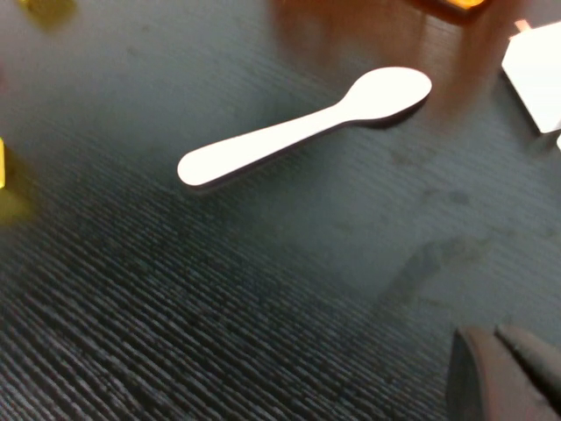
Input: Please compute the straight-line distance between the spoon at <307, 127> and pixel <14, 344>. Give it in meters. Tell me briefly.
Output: ~0.199 m
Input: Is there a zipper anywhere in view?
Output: No, there is no zipper in view.
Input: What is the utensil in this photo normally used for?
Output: It is a spoon, normally used for scooping, stirring or eating food.
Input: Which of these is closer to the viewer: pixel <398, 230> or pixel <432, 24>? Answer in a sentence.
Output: That's pixel <398, 230>.
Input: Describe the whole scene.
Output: A white spoon lies on a dark surface with fine line texture and a few smudges. Parts of yellow objects show at the left and top edges, and a white angular object is cut off at the upper right. A dark gripper finger or similar part is blurred in the lower right corner.
